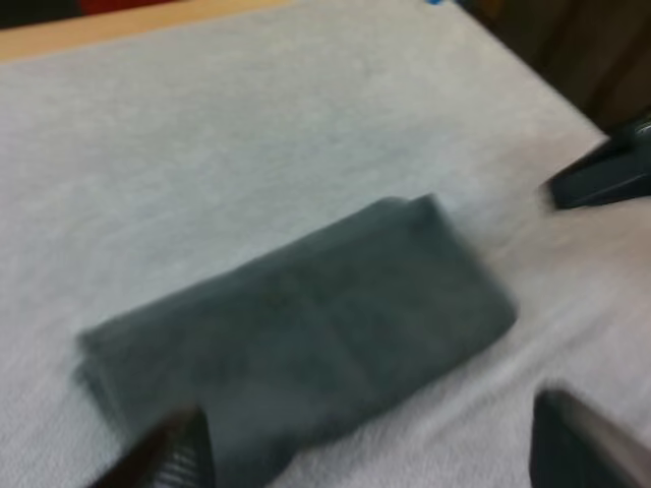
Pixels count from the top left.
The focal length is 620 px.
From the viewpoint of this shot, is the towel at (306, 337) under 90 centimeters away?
Yes.
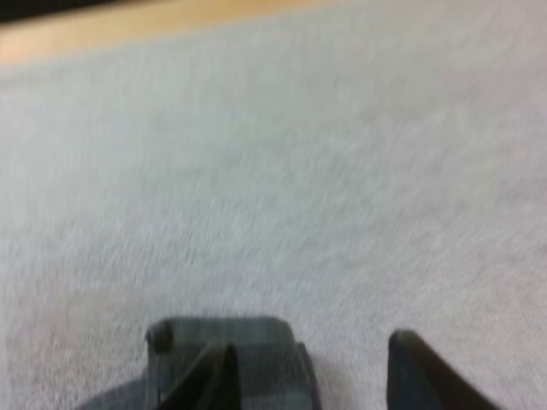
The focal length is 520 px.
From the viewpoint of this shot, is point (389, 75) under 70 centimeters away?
Yes.
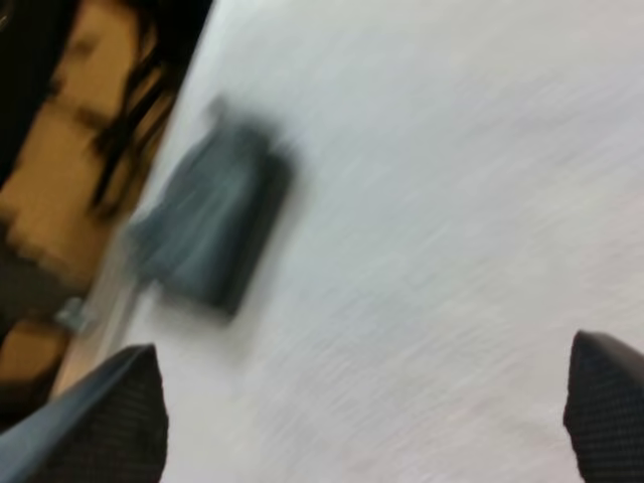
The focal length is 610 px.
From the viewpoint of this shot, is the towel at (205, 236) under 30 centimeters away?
No.
